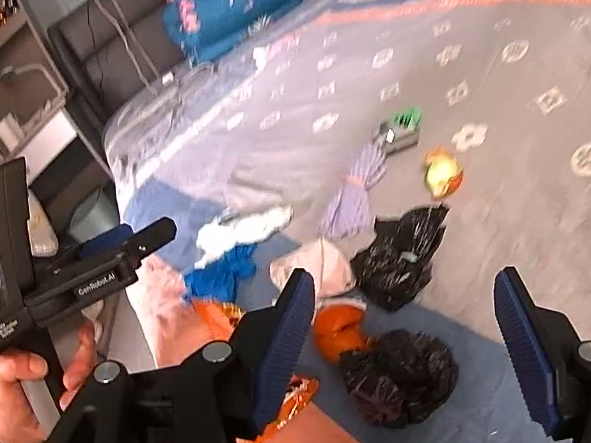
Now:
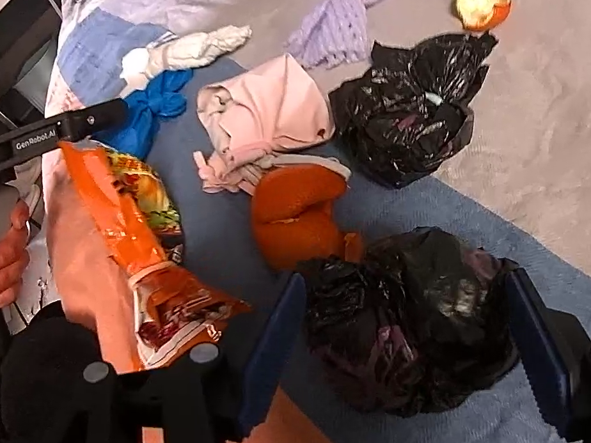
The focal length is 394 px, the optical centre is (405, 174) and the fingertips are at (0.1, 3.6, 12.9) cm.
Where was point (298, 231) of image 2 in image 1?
[340, 340]
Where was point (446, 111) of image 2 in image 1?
[413, 266]
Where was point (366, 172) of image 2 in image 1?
[375, 304]
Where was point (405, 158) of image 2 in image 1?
[394, 294]
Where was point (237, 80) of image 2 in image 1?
[293, 255]
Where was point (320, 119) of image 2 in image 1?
[346, 277]
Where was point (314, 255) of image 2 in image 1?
[348, 349]
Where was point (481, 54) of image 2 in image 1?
[438, 220]
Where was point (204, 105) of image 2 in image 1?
[275, 272]
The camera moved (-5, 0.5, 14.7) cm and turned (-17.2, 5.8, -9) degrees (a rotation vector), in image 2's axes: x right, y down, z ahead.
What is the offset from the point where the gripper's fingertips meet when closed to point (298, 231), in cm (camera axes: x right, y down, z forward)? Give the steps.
Match in image 1: (340, 340)
Lens distortion: too large to triangulate
Depth by eye ≈ 16.7 cm
Right of the camera ≈ -4.7 cm
Down from the camera ≈ 2.5 cm
Offset = (right, down, depth) - fingertips = (-4.7, 2.5, 16.7) - (0.1, 3.6, 12.9) = (-4.8, -1.1, 3.8) cm
Between the fingers? no
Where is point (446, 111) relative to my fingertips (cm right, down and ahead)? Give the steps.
Match in image 1: (413, 266)
Lens distortion: small
Without the rotation = (413, 266) rotated by (17.2, -5.8, 9) degrees = (368, 144)
Shift in x = 368 - 446 = -78 px
Pixels from centre = 368 - 405 = -37 px
Depth = (focal length × move right - pixels from centre × move ahead) / shift = (394 × (-5) - (-37) × 14.7) / (-78) = (-1970 - (-543.9)) / (-78) = -1426.1 / (-78) = 18.3 cm
Right of the camera = (x - centre x) × depth / focal length = (446 - 405) × 18.3 / 394 = 1.9 cm
Down from the camera = (y - centre y) × depth / focal length = (111 - 174) × 18.3 / 394 = -2.9 cm
Offset = (right, down, depth) - fingertips = (1.9, -2.9, 18.3) - (0.1, 3.6, 12.9) = (1.8, -6.5, 5.4) cm
Between the fingers? no
